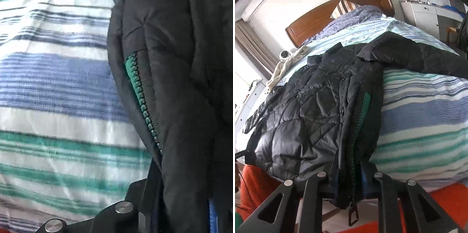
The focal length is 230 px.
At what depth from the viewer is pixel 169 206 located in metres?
0.098

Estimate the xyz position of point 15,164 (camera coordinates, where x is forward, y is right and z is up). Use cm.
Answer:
(14.7, -7.1, -3.2)

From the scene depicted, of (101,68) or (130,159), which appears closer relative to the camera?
(130,159)

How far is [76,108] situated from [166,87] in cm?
6.3

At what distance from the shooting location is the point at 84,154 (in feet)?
0.476

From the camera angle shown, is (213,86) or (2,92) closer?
(213,86)

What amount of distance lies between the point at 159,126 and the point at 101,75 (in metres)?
0.072

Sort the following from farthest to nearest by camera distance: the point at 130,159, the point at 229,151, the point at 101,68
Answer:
the point at 101,68, the point at 130,159, the point at 229,151

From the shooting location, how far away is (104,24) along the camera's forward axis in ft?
0.658

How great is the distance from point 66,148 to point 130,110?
4.9cm

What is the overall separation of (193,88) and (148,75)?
0.027 metres

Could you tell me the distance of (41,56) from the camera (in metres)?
0.184

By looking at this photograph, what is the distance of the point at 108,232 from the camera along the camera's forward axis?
0.070 m

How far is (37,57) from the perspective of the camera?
0.184 meters

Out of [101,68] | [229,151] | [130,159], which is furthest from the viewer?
[101,68]

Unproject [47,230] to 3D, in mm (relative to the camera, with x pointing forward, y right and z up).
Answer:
(73, -27, -39)

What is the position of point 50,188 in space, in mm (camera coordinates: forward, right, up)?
(147, -46, -47)

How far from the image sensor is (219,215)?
71 mm

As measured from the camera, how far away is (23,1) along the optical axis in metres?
0.229

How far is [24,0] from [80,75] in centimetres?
14.3

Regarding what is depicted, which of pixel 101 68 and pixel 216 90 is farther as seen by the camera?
pixel 101 68

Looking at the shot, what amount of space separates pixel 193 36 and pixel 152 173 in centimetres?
9.9

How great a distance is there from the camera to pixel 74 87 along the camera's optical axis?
164 mm
